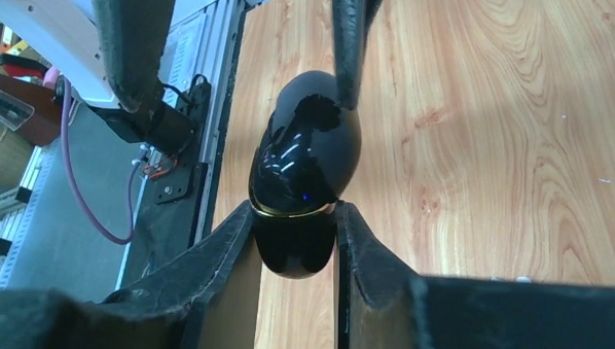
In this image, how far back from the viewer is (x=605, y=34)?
1.211 ft

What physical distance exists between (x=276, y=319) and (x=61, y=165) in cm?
66.1

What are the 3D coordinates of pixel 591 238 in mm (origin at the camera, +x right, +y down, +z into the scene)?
(203, 45, 313)

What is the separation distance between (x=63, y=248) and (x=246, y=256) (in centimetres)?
73.8

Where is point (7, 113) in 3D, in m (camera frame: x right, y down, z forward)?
(-0.638, -0.129, 0.931)

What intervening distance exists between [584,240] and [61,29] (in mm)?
497

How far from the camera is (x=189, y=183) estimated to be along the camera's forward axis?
0.599 metres

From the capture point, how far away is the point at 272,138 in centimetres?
11.8

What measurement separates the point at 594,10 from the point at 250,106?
40.9cm

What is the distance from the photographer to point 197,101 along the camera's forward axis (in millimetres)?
675

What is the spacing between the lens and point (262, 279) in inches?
18.45

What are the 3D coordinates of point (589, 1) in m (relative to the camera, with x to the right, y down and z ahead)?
(0.256, -0.157, 0.390)

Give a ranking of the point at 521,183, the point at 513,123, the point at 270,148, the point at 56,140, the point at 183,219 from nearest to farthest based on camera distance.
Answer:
1. the point at 270,148
2. the point at 521,183
3. the point at 513,123
4. the point at 183,219
5. the point at 56,140

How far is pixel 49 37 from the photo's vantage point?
0.427 metres

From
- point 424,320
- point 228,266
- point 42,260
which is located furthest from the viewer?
point 42,260

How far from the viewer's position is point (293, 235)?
11.5cm

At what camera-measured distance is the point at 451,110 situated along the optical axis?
42.4 cm

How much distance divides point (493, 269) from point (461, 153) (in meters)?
0.108

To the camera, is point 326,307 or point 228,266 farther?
point 326,307

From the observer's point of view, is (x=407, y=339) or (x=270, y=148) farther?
(x=270, y=148)

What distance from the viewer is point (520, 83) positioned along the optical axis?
1.294 ft

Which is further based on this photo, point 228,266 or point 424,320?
point 228,266

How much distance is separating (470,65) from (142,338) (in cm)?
44.3
